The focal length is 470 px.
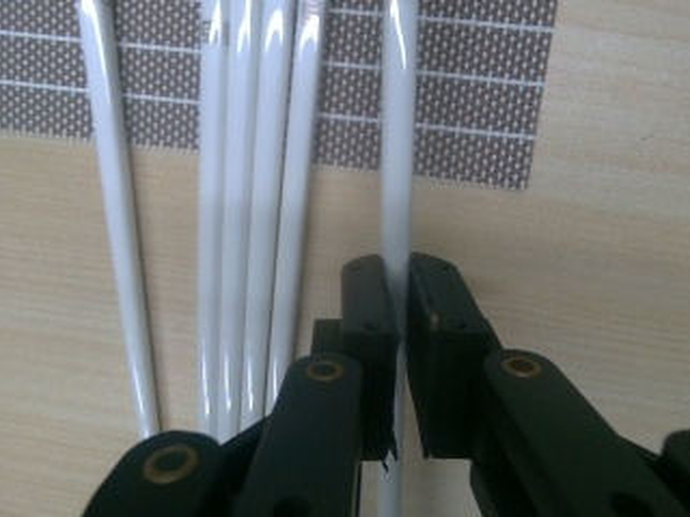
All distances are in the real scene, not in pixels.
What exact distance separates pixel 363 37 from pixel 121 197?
7.6cm

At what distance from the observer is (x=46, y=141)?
0.429ft

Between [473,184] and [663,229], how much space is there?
4.9 cm

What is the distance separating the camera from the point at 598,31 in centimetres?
11.0

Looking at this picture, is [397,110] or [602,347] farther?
[602,347]

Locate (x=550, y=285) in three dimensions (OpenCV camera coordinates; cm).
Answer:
(5.4, 0.7, 12.1)

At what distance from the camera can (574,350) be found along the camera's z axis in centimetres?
12.3

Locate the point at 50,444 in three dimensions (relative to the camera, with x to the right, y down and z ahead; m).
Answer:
(-0.092, 0.058, 0.146)

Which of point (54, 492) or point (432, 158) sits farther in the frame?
point (54, 492)

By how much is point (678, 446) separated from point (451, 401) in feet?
0.099

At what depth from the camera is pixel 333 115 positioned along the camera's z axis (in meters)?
0.121

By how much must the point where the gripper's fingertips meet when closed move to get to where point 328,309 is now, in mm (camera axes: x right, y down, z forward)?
(-15, 7, 17)

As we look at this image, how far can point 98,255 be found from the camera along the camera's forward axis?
134 millimetres

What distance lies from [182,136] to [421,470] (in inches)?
4.53

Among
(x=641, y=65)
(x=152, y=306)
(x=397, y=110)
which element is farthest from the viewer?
(x=152, y=306)

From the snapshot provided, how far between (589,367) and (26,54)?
17.3 centimetres

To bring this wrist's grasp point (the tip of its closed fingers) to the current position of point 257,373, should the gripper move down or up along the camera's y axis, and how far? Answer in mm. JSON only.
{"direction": "down", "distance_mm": 26}

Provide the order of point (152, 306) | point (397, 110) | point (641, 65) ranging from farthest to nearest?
point (152, 306) → point (641, 65) → point (397, 110)

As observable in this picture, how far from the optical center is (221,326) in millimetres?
131

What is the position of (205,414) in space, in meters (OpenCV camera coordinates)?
(-0.041, 0.046, 0.137)

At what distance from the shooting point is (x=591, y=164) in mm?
115

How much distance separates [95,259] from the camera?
13.5cm

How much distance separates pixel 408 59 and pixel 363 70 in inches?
1.29

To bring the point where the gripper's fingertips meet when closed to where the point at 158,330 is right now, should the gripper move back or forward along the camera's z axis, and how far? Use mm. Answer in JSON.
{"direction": "forward", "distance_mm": 24}

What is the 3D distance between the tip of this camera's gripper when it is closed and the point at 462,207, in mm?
29

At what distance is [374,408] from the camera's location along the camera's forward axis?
0.248 feet
